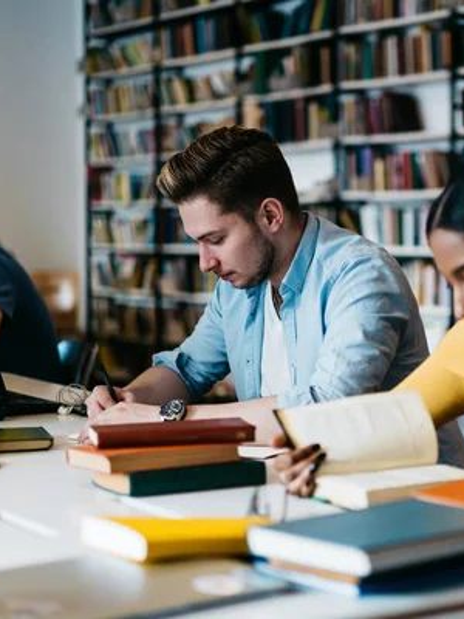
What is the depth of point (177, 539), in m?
1.281
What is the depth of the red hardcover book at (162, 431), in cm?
169.6
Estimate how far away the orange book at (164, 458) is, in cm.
167.3
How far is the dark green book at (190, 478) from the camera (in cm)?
165.6
